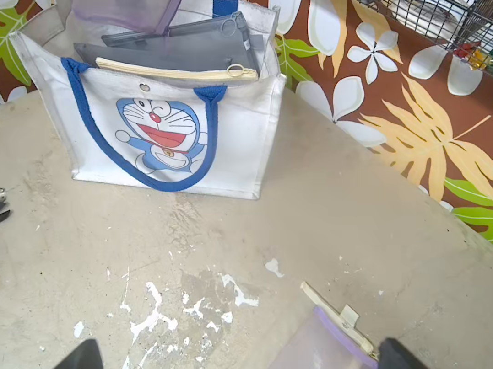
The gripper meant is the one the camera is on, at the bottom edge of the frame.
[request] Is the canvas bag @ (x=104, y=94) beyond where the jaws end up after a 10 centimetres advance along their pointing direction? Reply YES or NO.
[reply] YES
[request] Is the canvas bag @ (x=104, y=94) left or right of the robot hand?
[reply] It's left for the canvas bag @ (x=104, y=94).
